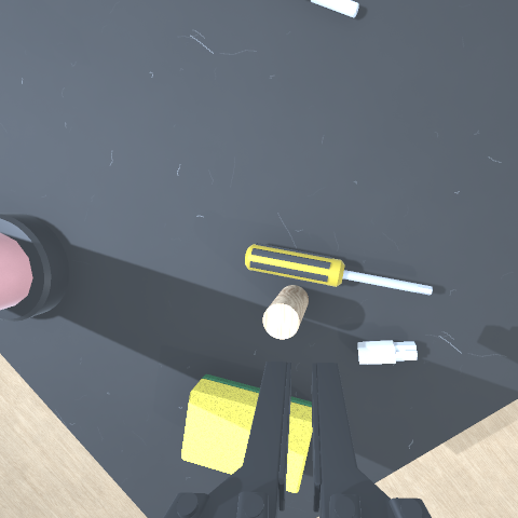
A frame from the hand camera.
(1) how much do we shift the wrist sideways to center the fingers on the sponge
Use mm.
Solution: left 56 millimeters
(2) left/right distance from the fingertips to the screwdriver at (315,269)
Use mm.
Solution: right 8 millimeters
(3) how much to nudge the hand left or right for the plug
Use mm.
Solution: right 59 millimeters
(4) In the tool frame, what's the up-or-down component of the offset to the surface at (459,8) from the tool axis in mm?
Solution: up 146 millimeters
